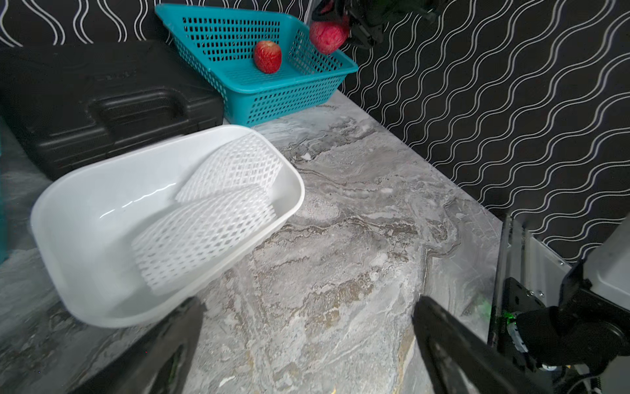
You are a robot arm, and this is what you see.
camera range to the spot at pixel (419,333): 0.096 metres
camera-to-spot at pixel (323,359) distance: 0.246 metres
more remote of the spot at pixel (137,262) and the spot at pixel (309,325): The spot at pixel (309,325)
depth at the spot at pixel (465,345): 0.071 metres
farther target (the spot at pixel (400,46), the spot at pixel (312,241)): The spot at pixel (400,46)
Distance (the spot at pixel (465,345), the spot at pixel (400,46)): 0.643 metres
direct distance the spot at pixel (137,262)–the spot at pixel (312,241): 0.206 metres
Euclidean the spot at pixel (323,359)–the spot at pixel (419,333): 0.196 metres
